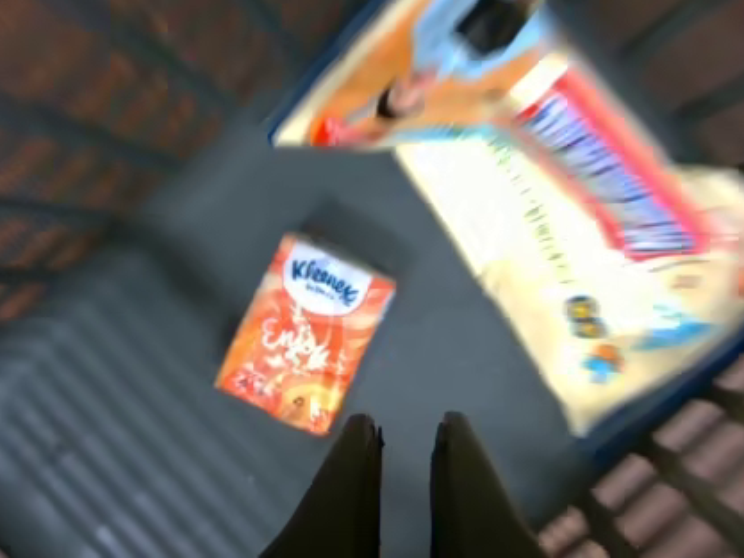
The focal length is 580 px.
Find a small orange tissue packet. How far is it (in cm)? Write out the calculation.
Position in the image: (322, 298)
Edge pixels: (268, 412), (343, 256)
Size in pixels = √((343 - 268)² + (412 - 256)²) = 173 px
Physical size ≈ 7.4 cm
Distance from the camera = focal length · physical size / size in pixels = 580 · 7.4 / 173 = 24.8 cm
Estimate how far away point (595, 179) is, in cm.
19.9
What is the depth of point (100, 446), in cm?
27.6
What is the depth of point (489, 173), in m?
0.24
